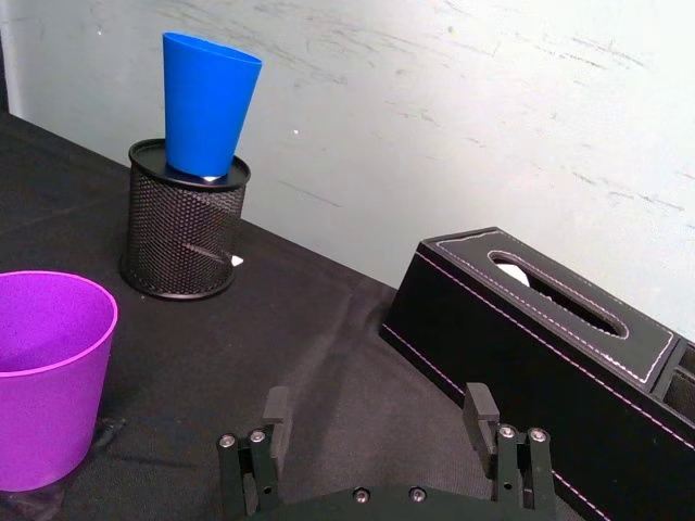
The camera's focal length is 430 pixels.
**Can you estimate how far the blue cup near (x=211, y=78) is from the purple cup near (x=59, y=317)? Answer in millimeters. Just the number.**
160

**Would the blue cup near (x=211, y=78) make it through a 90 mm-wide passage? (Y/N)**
Y

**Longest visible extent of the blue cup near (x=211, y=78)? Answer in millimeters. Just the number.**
94

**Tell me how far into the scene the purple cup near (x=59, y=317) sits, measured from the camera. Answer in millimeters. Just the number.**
193

